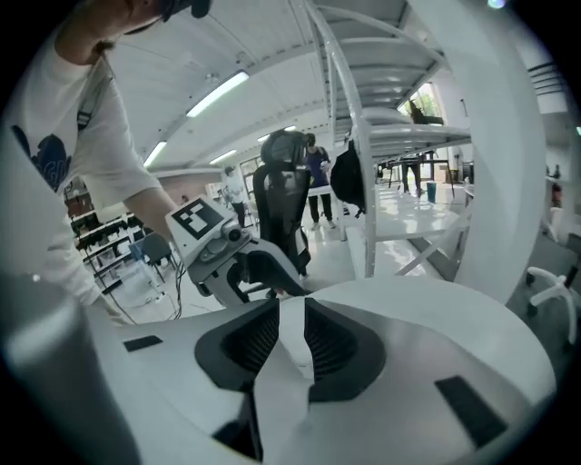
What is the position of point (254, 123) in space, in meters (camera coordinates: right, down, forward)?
(-0.957, -2.832, 3.023)

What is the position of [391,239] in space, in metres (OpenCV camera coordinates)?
(0.390, 0.031, 0.462)

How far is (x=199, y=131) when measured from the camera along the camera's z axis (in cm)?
246.3

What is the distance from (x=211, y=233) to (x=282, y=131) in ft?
1.814

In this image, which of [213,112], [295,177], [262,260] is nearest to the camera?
[262,260]

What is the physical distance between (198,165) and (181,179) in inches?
31.37

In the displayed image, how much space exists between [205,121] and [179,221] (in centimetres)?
357.8

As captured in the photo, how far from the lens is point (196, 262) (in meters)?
0.150

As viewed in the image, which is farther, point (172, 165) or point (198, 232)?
point (172, 165)

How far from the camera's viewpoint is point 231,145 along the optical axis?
139.86 inches

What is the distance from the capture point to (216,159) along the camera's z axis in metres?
3.912

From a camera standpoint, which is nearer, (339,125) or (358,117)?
(358,117)

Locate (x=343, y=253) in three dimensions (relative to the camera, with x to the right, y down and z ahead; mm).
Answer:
(609, 262, 1520)

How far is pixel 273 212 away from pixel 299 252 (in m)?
0.324

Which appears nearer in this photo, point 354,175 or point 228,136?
point 354,175

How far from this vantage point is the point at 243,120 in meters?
2.709

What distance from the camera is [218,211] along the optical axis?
0.180 meters

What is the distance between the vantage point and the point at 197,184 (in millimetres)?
4133

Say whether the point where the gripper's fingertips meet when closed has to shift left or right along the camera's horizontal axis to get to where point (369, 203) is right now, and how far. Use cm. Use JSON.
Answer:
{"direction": "right", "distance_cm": 27.4}

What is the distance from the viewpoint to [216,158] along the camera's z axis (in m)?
3.884

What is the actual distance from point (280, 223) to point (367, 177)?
0.464 metres

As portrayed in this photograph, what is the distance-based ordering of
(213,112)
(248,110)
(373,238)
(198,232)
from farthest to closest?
(248,110) → (213,112) → (373,238) → (198,232)

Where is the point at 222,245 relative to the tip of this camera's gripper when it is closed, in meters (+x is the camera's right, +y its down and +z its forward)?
(-0.081, -0.034, 0.061)

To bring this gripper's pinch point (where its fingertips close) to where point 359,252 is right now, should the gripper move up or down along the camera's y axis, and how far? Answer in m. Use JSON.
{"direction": "down", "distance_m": 0.148}

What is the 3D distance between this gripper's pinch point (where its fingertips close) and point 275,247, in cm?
10.7

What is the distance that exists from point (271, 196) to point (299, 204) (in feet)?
0.975

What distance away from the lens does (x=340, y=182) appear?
17.89 inches
